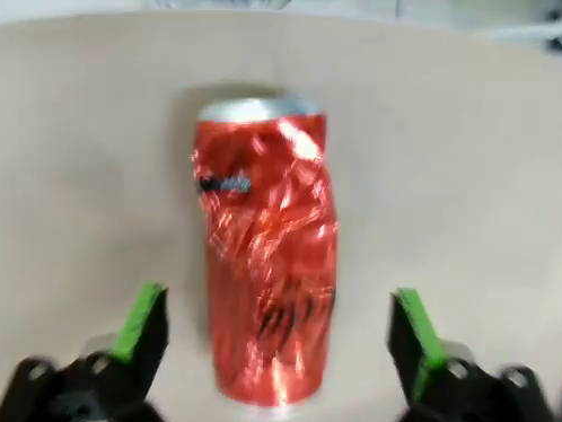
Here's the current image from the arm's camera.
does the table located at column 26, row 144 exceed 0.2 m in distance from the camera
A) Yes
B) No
B

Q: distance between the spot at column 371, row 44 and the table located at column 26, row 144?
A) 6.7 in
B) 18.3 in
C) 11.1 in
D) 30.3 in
A

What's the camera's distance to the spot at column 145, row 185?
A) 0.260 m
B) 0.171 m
B

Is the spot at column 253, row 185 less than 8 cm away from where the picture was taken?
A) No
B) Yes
A

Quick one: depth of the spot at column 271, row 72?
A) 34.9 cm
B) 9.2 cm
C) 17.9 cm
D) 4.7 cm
C

